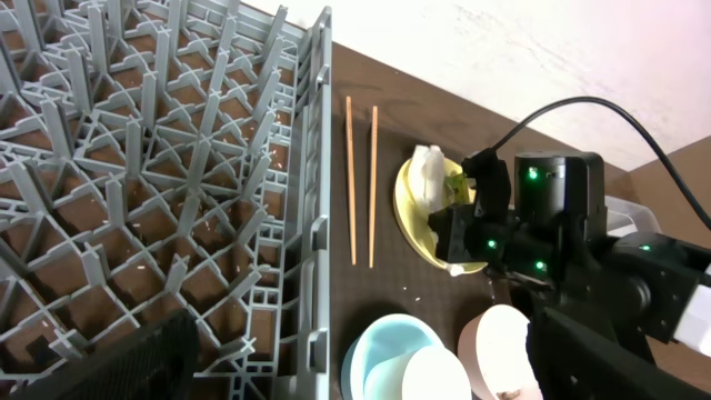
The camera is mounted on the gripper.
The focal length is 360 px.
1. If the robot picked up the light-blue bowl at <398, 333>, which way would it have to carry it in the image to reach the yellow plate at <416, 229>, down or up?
Up.
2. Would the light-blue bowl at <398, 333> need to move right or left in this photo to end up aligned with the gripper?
Left.
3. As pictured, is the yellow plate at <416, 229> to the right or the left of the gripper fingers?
Right.
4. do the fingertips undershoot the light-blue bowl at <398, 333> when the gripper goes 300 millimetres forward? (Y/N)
N.
